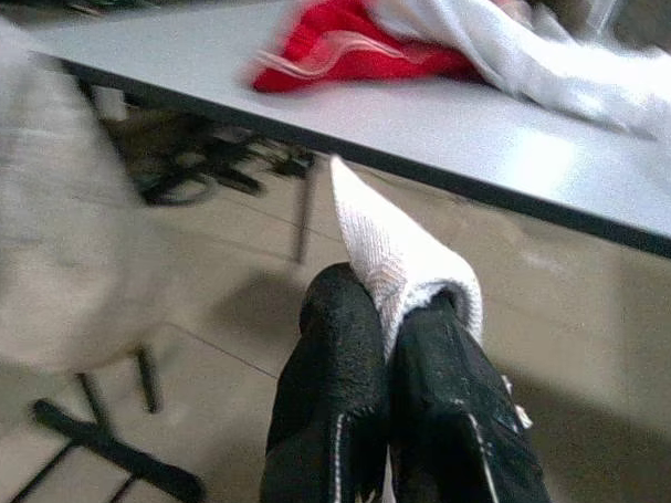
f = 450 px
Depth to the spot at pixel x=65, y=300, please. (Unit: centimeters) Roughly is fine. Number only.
47
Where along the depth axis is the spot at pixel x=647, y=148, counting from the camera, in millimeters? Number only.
426
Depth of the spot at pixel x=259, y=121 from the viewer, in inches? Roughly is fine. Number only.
15
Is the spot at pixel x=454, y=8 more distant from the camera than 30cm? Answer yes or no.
Yes.
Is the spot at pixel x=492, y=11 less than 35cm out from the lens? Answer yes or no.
No.
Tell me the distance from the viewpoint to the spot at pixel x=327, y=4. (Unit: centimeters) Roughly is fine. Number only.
48
